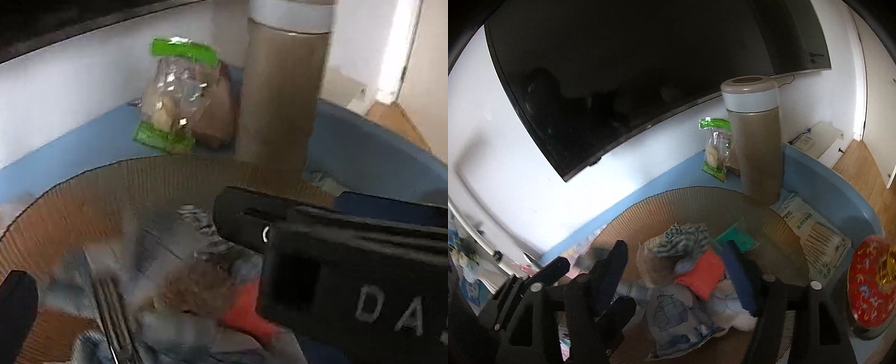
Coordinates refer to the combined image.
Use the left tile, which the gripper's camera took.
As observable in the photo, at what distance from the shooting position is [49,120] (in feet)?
1.311

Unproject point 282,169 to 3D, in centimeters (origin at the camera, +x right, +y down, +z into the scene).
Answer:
(5.4, -1.1, 35.0)

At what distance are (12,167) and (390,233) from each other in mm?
400

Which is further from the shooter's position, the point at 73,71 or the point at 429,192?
the point at 73,71

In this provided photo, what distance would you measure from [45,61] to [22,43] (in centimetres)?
14.3

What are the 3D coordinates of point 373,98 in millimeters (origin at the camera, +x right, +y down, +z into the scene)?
(970, -513, 2271)

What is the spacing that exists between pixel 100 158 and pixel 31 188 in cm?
8.4

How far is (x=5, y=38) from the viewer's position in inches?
8.37

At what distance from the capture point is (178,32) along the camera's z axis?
0.515 meters

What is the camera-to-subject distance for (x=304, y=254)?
0.068 m

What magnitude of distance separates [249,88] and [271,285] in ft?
0.865

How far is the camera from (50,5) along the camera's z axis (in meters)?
0.230

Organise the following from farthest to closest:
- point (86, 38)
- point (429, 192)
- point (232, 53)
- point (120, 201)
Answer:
point (232, 53)
point (86, 38)
point (429, 192)
point (120, 201)

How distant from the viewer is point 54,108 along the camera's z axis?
397 millimetres

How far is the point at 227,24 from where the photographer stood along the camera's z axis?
60.4 centimetres

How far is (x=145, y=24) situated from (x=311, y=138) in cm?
25.2

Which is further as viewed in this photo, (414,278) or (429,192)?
(429,192)

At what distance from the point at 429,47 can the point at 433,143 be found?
544 millimetres

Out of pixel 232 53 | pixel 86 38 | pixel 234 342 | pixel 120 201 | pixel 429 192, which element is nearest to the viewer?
pixel 234 342

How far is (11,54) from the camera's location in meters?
0.221

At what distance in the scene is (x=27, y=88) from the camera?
1.161ft

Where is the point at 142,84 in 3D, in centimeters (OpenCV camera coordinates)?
(-10.9, -13.5, 50.4)

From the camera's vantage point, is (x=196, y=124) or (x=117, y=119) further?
(x=117, y=119)
